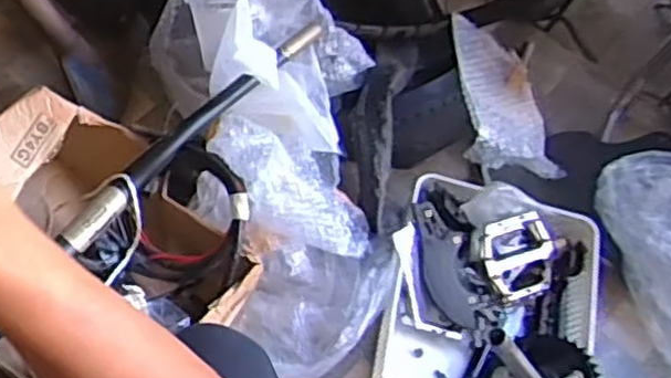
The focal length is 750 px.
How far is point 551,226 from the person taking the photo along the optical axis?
3.508 feet

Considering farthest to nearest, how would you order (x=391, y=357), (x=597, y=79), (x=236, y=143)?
(x=597, y=79), (x=391, y=357), (x=236, y=143)

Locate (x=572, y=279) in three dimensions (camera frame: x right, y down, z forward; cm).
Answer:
(29.3, 11.9, 107.3)

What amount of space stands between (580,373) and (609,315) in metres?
0.13

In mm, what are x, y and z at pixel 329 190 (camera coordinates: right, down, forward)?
(-12, 3, 996)

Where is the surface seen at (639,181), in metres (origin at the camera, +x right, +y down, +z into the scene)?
(0.387, -0.007, 1.128)

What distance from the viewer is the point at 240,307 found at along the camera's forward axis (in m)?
0.99

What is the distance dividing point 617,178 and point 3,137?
0.81 metres

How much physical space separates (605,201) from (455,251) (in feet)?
0.72

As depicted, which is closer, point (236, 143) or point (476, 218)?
point (236, 143)

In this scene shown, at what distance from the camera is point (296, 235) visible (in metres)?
0.95

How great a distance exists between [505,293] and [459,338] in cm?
8.4

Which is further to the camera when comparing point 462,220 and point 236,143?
point 462,220

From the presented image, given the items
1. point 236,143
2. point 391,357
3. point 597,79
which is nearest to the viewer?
point 236,143

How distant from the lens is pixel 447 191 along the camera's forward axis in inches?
40.90

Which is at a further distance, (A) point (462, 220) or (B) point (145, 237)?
(A) point (462, 220)

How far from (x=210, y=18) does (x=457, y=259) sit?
44.0cm

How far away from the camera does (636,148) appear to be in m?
1.18

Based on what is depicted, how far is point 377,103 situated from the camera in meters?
1.01

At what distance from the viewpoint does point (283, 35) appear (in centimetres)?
99.8

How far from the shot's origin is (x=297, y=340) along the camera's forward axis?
961 millimetres

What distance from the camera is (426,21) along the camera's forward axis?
3.778 ft

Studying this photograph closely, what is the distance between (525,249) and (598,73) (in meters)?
0.38
